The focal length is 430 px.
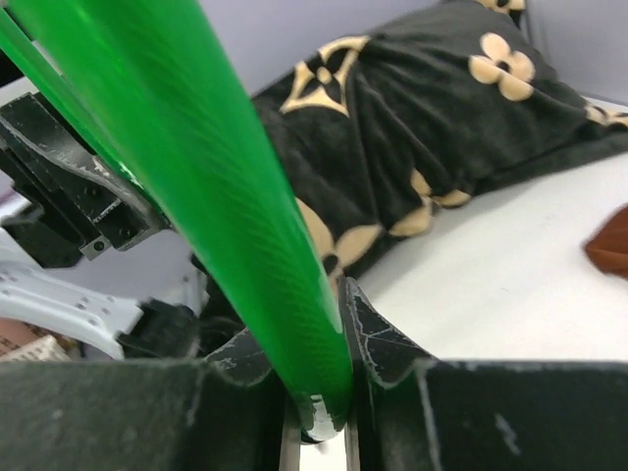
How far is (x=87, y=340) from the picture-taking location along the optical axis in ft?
1.660

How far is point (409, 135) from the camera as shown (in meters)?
0.545

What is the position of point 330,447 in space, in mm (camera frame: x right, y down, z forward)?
(17, 222, 440)

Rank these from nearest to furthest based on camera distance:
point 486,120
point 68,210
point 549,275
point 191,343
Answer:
point 68,210 < point 549,275 < point 191,343 < point 486,120

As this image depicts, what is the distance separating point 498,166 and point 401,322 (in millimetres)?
263

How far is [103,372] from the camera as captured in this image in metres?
0.035

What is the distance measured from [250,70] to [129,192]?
557mm

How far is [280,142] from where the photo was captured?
571mm

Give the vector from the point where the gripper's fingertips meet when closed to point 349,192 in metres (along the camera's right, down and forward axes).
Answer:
(0.043, -0.072, 0.399)

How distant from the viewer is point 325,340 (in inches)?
2.87

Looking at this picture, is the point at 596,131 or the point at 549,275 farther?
the point at 596,131

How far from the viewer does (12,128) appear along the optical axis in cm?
23.5

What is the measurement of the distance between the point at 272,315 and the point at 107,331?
0.487 m

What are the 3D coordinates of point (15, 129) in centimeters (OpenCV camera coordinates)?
(-16.2, -5.8, 23.4)

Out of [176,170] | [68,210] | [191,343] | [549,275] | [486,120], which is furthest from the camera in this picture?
[486,120]

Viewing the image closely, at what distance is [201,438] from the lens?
3.7 centimetres

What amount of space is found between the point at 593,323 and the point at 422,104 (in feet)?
1.065

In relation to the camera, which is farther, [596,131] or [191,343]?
[596,131]

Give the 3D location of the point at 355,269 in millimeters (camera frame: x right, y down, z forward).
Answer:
(60, 48, 602)

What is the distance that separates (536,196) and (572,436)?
2.047 ft

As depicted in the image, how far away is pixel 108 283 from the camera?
2.708ft

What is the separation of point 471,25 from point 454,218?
0.273m

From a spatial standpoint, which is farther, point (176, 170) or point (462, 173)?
point (462, 173)

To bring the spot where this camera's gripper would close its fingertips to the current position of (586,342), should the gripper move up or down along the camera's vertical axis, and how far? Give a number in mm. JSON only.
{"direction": "down", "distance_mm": 87}

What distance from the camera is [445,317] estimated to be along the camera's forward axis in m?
0.497

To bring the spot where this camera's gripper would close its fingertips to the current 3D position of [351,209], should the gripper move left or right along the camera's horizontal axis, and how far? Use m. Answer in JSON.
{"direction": "right", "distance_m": 0.045}

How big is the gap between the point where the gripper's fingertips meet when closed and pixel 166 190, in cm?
10.2
